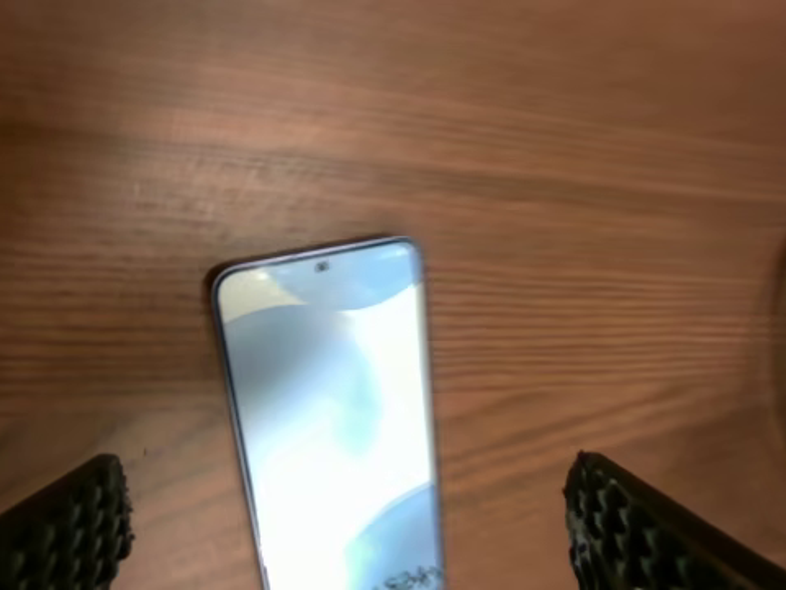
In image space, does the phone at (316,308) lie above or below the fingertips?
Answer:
above
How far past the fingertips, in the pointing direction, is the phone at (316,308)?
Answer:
approximately 8.9 centimeters
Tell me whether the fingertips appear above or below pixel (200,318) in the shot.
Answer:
below
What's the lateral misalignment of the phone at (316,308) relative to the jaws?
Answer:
left by 0.4 centimeters
